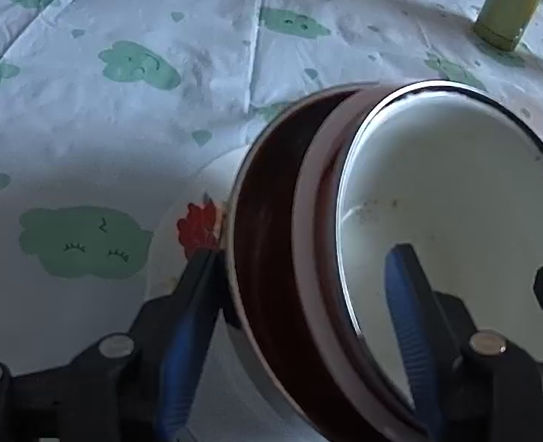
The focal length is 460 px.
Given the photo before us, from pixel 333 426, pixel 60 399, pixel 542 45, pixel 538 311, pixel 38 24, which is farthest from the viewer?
pixel 542 45

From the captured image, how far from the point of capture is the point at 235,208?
0.111 metres

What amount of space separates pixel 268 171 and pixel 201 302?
3.8cm

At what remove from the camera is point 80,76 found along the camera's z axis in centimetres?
27.4

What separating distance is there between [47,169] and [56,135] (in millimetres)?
27

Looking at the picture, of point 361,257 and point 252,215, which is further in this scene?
point 361,257

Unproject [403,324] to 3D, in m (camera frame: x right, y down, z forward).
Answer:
(0.029, 0.024, 0.099)

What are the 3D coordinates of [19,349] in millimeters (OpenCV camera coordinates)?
(-105, 57, 166)

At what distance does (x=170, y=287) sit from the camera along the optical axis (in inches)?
6.17

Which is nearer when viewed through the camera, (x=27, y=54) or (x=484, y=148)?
(x=484, y=148)

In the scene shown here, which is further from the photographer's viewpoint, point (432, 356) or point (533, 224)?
point (533, 224)

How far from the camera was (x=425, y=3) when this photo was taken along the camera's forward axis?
476 mm

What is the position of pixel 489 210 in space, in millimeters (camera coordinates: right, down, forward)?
(81, -2, 157)

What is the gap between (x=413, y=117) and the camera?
5.56 inches

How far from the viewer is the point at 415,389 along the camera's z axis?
0.282ft

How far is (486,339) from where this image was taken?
0.079 m

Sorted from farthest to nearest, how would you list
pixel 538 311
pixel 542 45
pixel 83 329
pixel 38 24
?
pixel 542 45
pixel 38 24
pixel 83 329
pixel 538 311

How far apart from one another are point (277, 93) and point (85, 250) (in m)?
0.171

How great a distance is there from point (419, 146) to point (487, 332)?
0.086 metres

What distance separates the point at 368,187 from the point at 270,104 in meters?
0.154

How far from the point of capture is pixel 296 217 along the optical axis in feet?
0.336

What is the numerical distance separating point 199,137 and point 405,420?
0.672 ft

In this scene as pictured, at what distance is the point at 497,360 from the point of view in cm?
7.4
